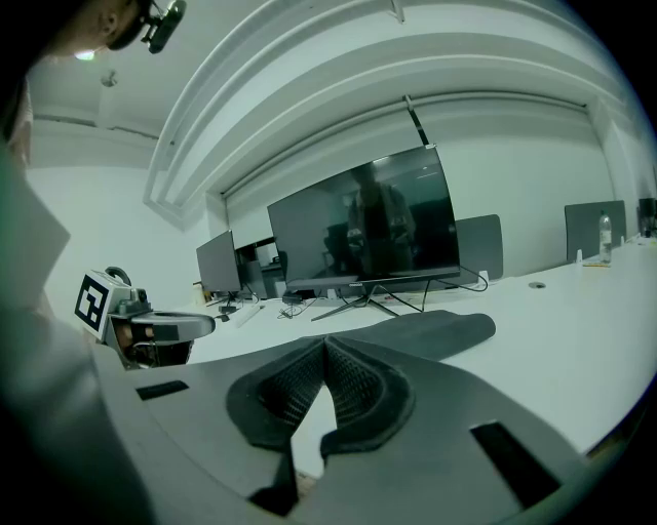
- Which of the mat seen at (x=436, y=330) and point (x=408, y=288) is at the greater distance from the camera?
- Point (x=408, y=288).
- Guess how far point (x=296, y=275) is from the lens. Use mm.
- 605 millimetres.
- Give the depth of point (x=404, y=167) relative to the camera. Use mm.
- 360 millimetres.
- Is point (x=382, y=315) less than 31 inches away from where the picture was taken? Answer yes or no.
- Yes.
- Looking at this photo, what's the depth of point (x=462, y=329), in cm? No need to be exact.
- 28 centimetres.
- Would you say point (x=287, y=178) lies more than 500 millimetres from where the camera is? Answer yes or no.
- Yes.
